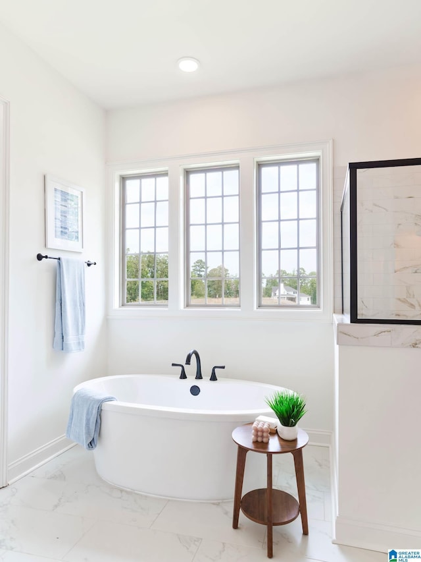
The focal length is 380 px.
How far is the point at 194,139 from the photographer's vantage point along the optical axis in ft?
10.8

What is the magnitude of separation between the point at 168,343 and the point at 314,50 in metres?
2.48

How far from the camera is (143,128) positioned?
343 centimetres

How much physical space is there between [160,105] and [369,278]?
7.96 ft

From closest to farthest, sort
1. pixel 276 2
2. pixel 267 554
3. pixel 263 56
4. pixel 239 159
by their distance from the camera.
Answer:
pixel 267 554
pixel 276 2
pixel 263 56
pixel 239 159

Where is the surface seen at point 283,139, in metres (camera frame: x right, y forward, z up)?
(0.58, 3.07, 1.13)

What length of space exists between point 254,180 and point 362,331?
1739 mm

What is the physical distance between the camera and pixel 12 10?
2258 mm

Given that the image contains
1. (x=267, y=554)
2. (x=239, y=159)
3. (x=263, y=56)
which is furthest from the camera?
(x=239, y=159)

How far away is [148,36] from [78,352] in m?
2.34

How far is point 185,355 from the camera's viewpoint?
3.28m

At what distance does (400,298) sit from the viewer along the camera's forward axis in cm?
189

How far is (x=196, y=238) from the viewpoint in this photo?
11.3ft

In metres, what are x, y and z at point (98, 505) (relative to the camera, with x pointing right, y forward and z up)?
(-0.63, 2.16, -1.26)

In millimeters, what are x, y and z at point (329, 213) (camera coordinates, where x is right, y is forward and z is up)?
(913, 2957, 516)

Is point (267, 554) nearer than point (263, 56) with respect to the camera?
Yes

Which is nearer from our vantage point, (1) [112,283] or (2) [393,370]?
(2) [393,370]

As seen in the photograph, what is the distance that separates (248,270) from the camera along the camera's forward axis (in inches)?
124

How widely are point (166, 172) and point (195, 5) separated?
4.80ft

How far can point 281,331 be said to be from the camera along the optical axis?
3.06 m

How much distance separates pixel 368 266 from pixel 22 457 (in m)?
2.44

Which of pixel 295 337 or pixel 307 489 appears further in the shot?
pixel 295 337

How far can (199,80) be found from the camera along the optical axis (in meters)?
2.99
